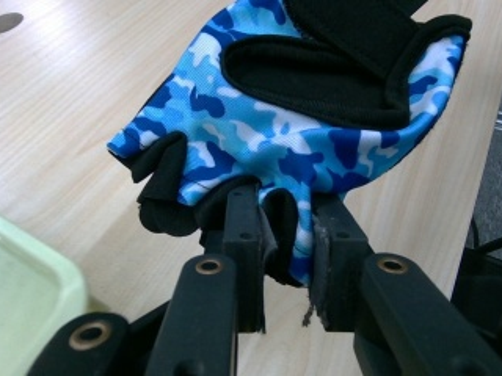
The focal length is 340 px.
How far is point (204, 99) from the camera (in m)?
0.09
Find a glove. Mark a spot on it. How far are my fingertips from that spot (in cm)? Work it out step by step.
Where the fingertips would meet: at (281, 210), depth ≈ 11.4 cm
Glove: at (300, 99), depth ≈ 8.9 cm
Forward = object depth - fingertip depth = 8.9 - 11.4 = -2.5 cm
Right of the fingertips ≈ 0.3 cm
Down from the fingertips ≈ -3.1 cm
Straight-line distance = √(forward² + right² + down²) = √((-2.5)² + 0.3² + (-3.1)²) = 4.0 cm
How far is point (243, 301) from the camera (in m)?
0.08
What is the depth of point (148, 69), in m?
0.31
